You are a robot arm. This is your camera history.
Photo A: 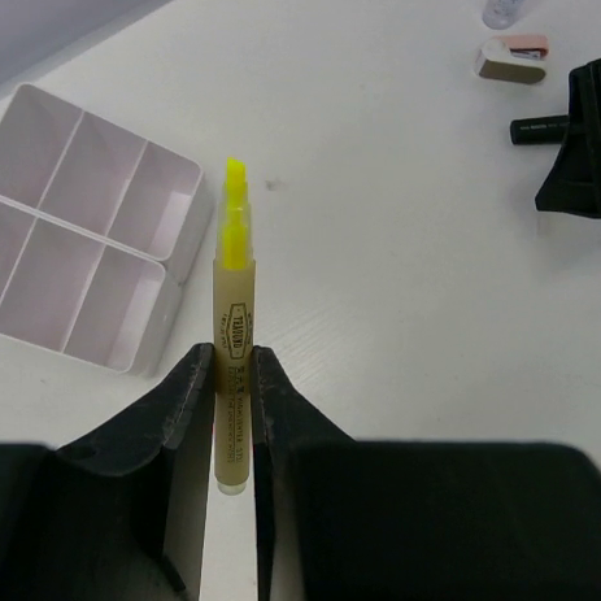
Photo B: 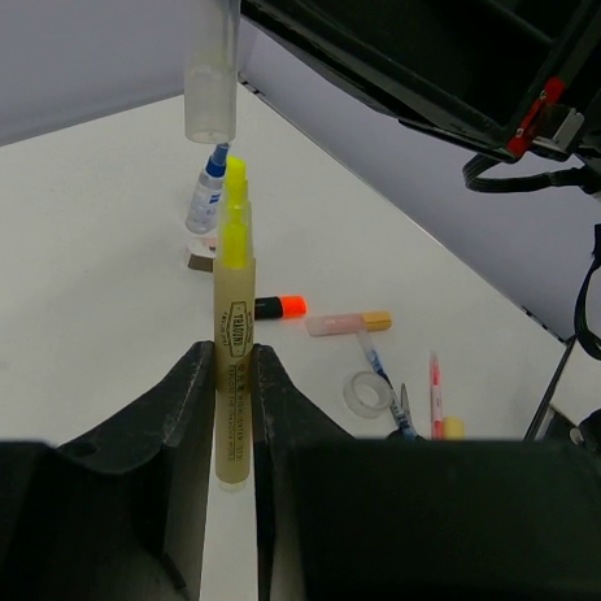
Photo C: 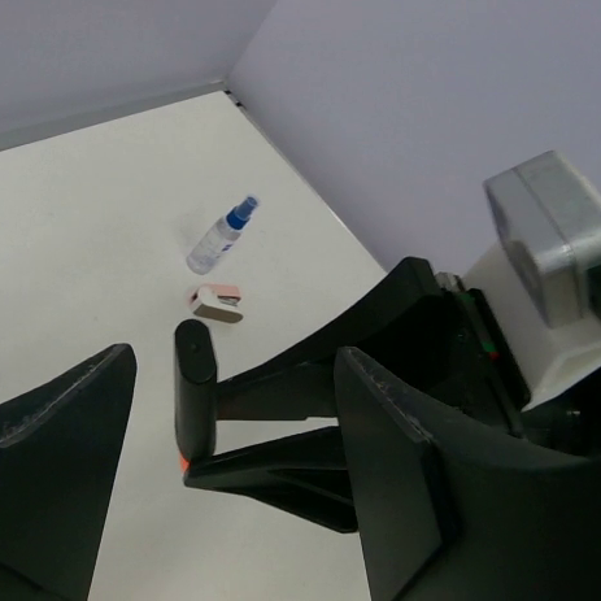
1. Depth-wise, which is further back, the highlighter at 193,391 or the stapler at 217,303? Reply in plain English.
The stapler is further.
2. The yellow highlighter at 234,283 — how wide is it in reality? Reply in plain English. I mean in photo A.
Around 10 mm, I'd say.
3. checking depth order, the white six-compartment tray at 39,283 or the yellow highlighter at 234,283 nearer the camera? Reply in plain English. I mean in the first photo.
The closer one is the yellow highlighter.
